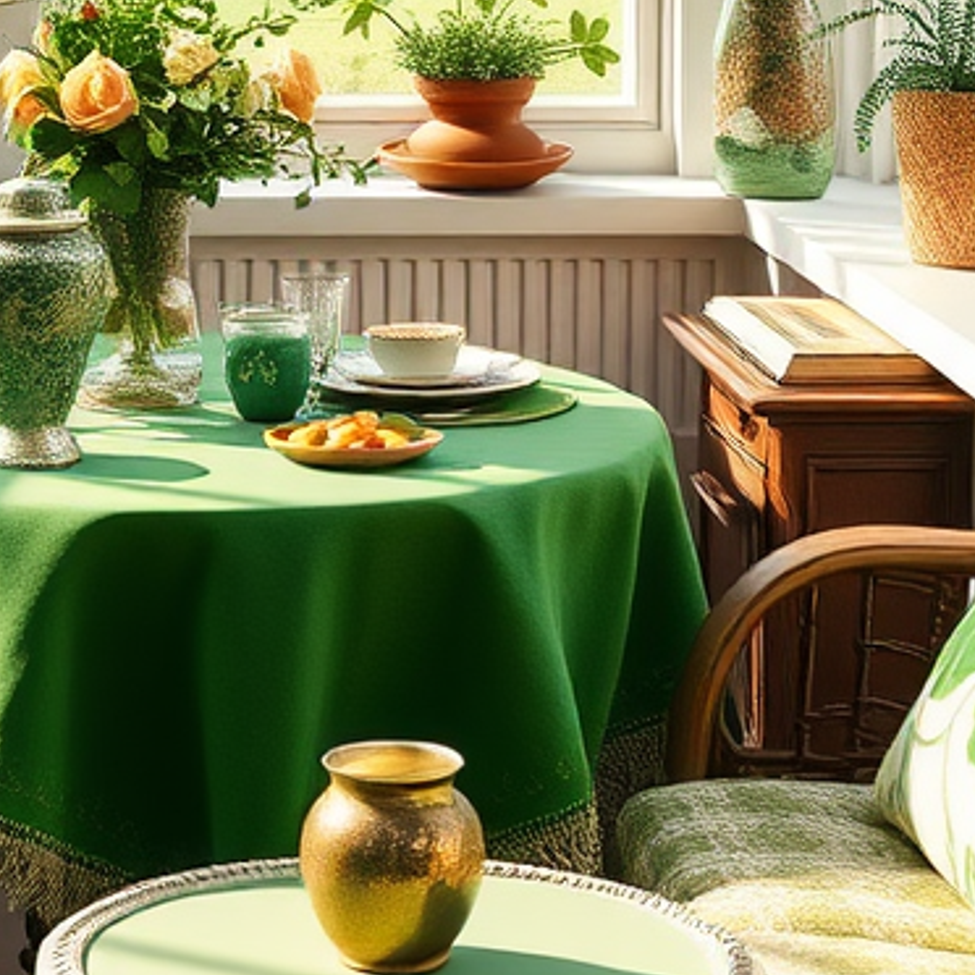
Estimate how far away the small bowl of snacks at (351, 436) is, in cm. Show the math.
Edges: (265, 438), (439, 438)
Physical span ≈ 16.3 cm
Span in the image = 439 − 265 = 174 px
Focal length ≈ 3360 px
Depth = focal length × physical span ÷ span in the image = 3360 × 16.3 ÷ 174 = 314.8 cm
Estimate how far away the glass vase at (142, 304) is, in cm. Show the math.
Edges: (148, 189), (148, 414)
Physical span ≈ 23.6 cm
Span in the image = 414 − 189 = 225 px
Depth = focal length × physical span ÷ span in the image = 3360 × 23.6 ÷ 225 = 352.4 cm
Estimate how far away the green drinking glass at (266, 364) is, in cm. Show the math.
Edges: (266, 305), (266, 425)
Physical span ≈ 11.9 cm
Span in the image = 425 − 305 = 120 px
Depth = focal length × physical span ÷ span in the image = 3360 × 11.9 ÷ 120 = 333.2 cm
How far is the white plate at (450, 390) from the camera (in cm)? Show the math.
Edges: (319, 378), (539, 378)
Physical span ≈ 22.6 cm
Span in the image = 539 − 319 = 220 px
Depth = focal length × physical span ÷ span in the image = 3360 × 22.6 ÷ 220 = 345.2 cm
